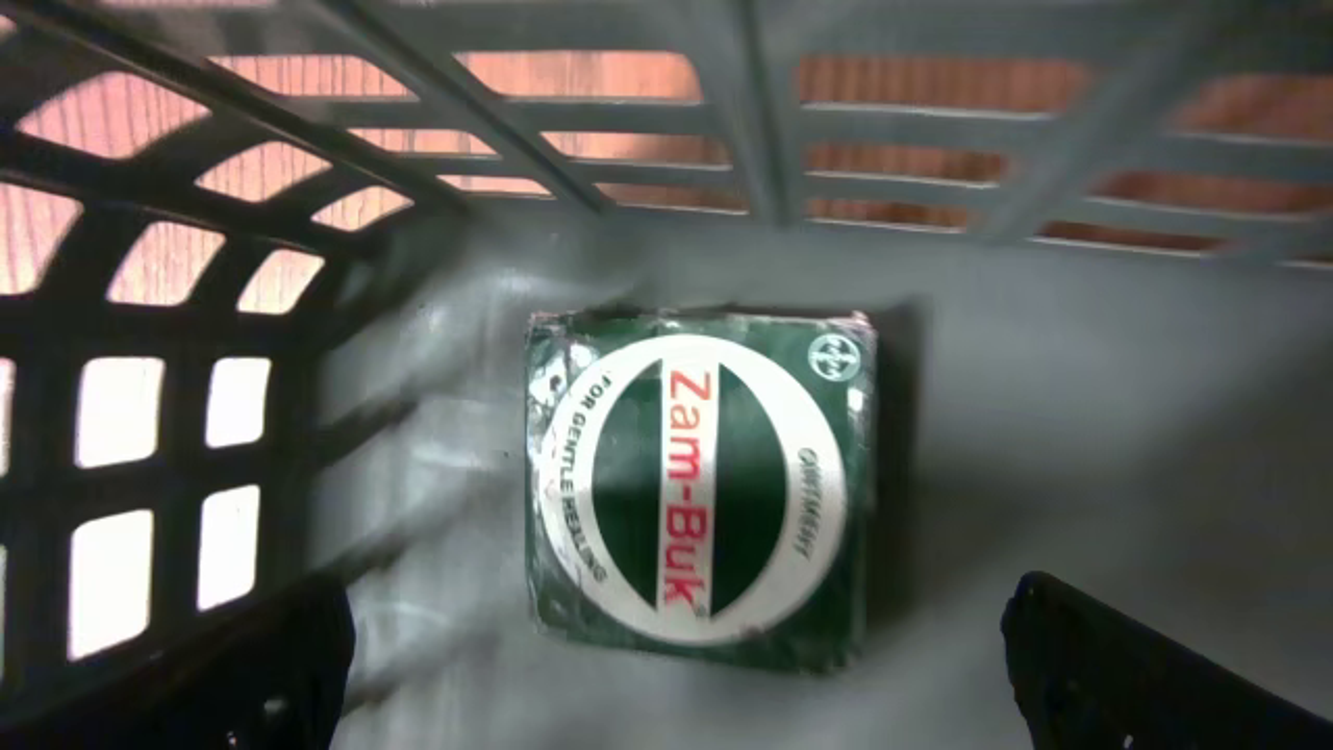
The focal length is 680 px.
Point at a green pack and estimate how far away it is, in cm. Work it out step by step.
Position in the image: (700, 413)
Endpoints: (696, 655), (702, 315)
Apparent size = sqrt((702 - 696)^2 + (655 - 315)^2) = 340 px
Physical size: about 6.5 cm
Depth = focal length * physical size / apparent size = 680 * 6.5 / 340 = 13.0 cm
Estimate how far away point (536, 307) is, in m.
0.152
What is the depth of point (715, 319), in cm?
12.6
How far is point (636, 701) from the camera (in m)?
0.154
